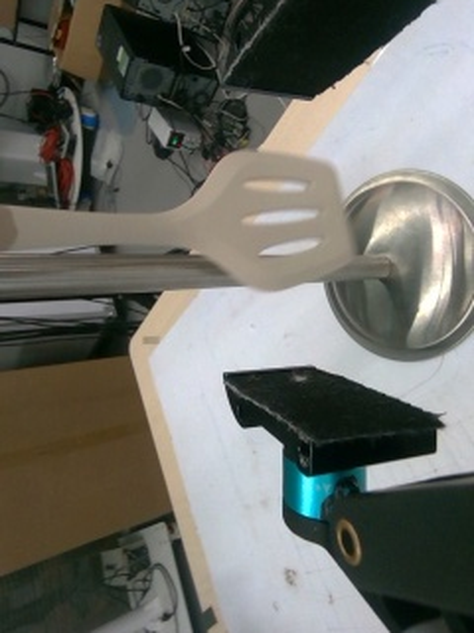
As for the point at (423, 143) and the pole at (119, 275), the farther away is the point at (423, 143).
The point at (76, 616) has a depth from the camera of 2.36 m.
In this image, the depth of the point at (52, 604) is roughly 2.34 m.
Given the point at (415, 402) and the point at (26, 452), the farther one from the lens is the point at (26, 452).
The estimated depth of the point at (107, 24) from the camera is 1.48 m.
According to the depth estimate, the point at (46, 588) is 2.35 m from the camera.
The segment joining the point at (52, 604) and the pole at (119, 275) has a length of 2.76 m.
